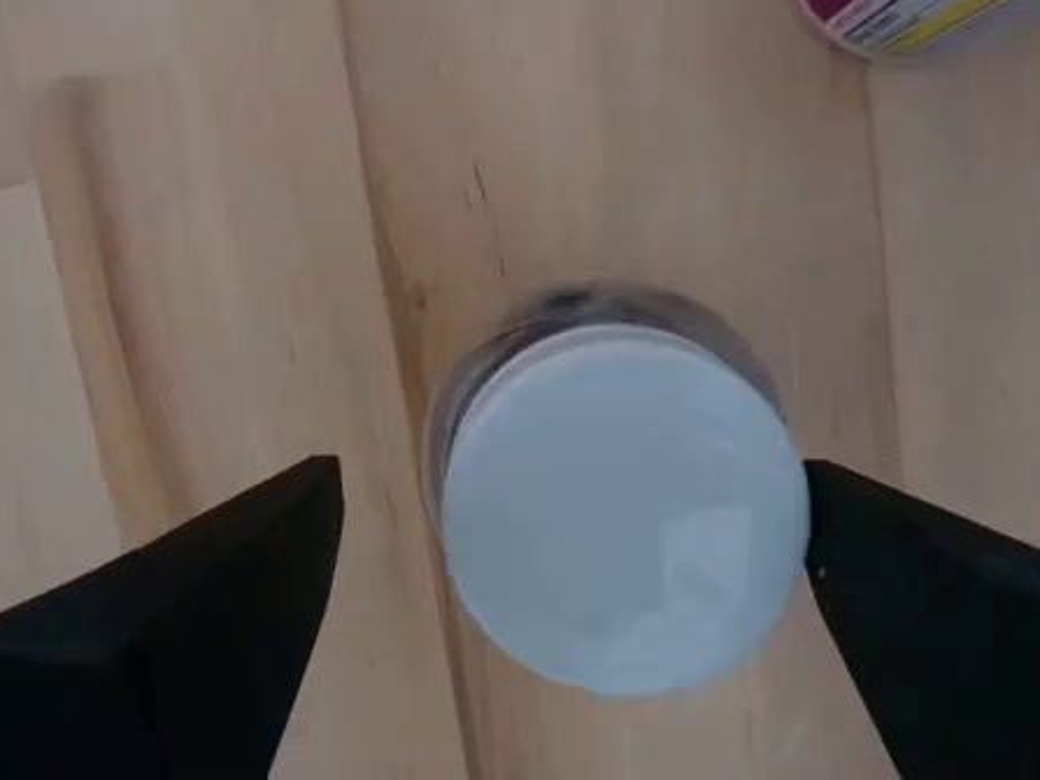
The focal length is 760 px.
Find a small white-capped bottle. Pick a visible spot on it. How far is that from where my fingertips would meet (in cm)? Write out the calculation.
Where the fingertips would meet: at (583, 500), depth ≈ 11.0 cm
Small white-capped bottle: at (615, 508), depth ≈ 9.8 cm
Ahead = object depth - fingertip depth = 9.8 - 11.0 = -1.2 cm
Right of the fingertips ≈ 0.3 cm
Down from the fingertips ≈ -0.1 cm
Straight-line distance = √(ahead² + right² + down²) = √((-1.2)² + 0.3² + (-0.1)²) = 1.2 cm
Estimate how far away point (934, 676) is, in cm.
8.0
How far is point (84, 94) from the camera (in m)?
0.211
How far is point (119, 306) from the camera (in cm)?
22.0
